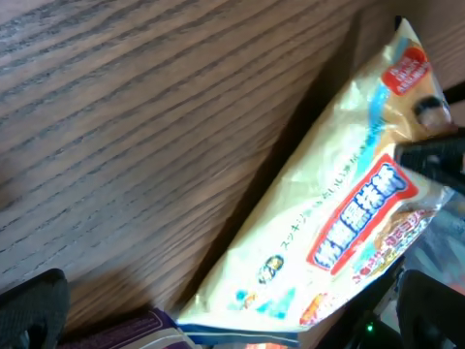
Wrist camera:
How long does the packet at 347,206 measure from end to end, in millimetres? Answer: 194 millimetres
